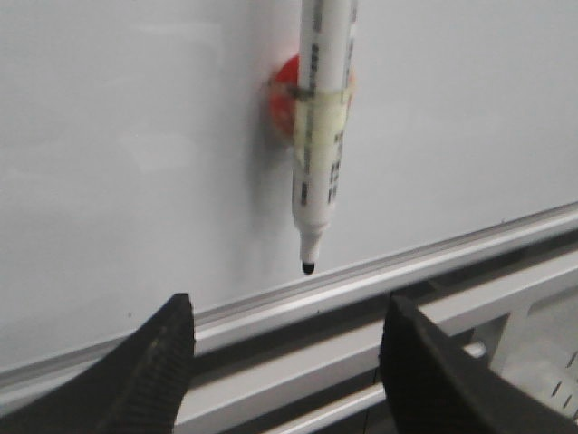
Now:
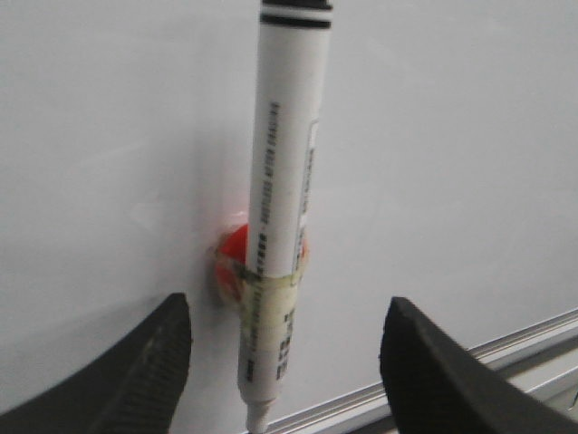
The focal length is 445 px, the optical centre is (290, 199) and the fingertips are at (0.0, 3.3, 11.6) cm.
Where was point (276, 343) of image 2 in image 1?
[328, 163]
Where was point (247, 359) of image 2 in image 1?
[301, 182]
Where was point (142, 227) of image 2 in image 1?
[202, 47]
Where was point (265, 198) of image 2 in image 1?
[317, 4]
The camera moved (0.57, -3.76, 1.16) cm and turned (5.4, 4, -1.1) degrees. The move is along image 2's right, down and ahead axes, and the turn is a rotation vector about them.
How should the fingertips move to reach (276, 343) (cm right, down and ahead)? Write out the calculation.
In image 1: (328, 163)
Lens distortion: small
Without the rotation = (328, 163) rotated by (-5.4, -4, 1.1) degrees = (297, 206)
Parallax in y = 206 - 343 = -137 px
Pixels from centre = 206 - 199 = 7 px
Depth = (focal length · move down - pixels from centre · move ahead) / parallax = (445 · (-3.76) - 7 · 1.16) / (-137) = (-1673.2 - 8.12) / (-137) = -1681.32 / (-137) = 12.3 cm
Right of the camera = (x - centre x) · depth / focal length = (276 - 290) · 12.3 / 445 = -0.4 cm
Down from the camera = (y - centre y) · depth / focal length = (343 - 199) · 12.3 / 445 = 4.0 cm
From the fingertips = (right, down, depth) - fingertips = (-0.4, 4.0, 12.3) - (0.0, 3.3, 11.6) = (-0.4, 0.7, 0.7) cm
Is that point where the fingertips would close? yes
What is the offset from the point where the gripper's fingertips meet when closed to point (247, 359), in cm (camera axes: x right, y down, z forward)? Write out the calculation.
In image 1: (301, 182)
Lens distortion: small
Without the rotation = (301, 182) rotated by (-5.4, -4, 1.1) degrees = (270, 224)
Parallax in y = 224 - 359 = -135 px
Pixels from centre = 224 - 199 = 25 px
Depth = (focal length · move down - pixels from centre · move ahead) / parallax = (445 · (-3.76) - 25 · 1.16) / (-135) = (-1673.2 - 29) / (-135) = -1702.2 / (-135) = 12.6 cm
Right of the camera = (x - centre x) · depth / focal length = (247 - 290) · 12.6 / 445 = -1.2 cm
Down from the camera = (y - centre y) · depth / focal length = (359 - 199) · 12.6 / 445 = 4.5 cm
From the fingertips = (right, down, depth) - fingertips = (-1.2, 4.5, 12.6) - (0.0, 3.3, 11.6) = (-1.2, 1.2, 1.0) cm
Is that point where the fingertips would close? maybe
